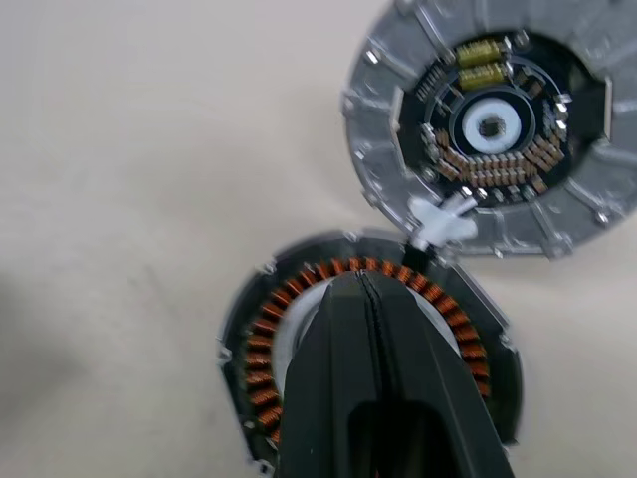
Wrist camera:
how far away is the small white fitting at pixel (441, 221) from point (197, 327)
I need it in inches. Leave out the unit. 4
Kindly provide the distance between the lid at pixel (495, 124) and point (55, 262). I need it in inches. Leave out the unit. 7
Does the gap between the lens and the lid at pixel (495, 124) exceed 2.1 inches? Yes.
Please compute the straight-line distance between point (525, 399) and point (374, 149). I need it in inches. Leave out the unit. 4
